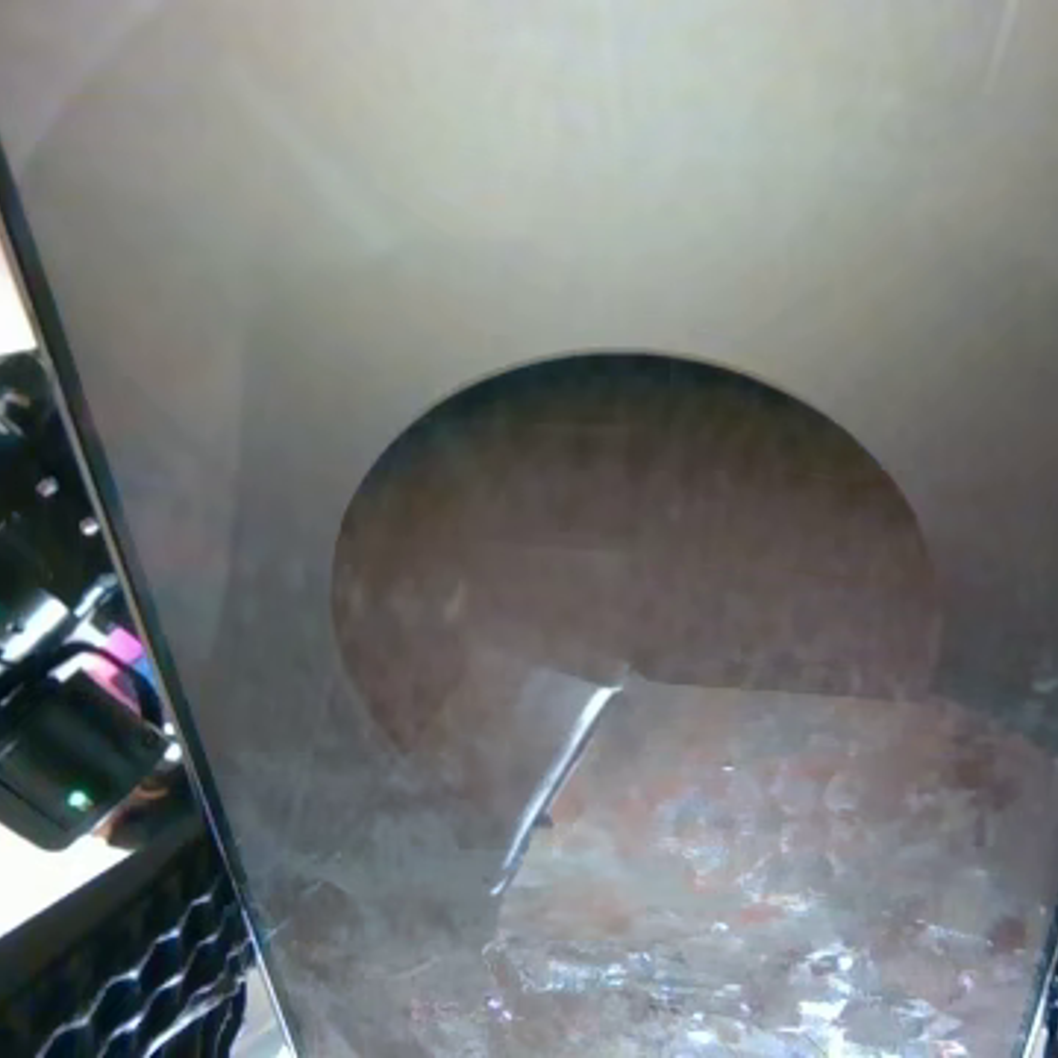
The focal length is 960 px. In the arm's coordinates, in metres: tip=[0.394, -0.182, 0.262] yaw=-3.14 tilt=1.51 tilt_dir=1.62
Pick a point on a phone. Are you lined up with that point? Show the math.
Phone: at (648, 442)
Going straight down, the gripper lands at: (562, 787)
Offset right in the picture ≈ 0.028 m
Offset up in the picture ≈ 0.000 m
Picture right, in the arm's axes = (cos(yaw), sin(yaw)) = (cos(-3.14), sin(-3.14)) = (-1.000, -0.002)
Picture up, in the arm's axes = (-sin(yaw), cos(yaw)) = (0.002, -1.000)
Move = offset right × picture right + offset up × picture up = 0.028 × (-1.000, -0.002) + 0.000 × (0.002, -1.000) = (-0.028, 0.000) m
Target = tip + move = (0.394, -0.182) + (-0.028, 0.000) = (0.366, -0.182) m
Length of the move = √((-0.028)² + 0.000²) = 0.028 m
Lined up (within 0.02 m)? 0.028 ≥ 0.02, so no
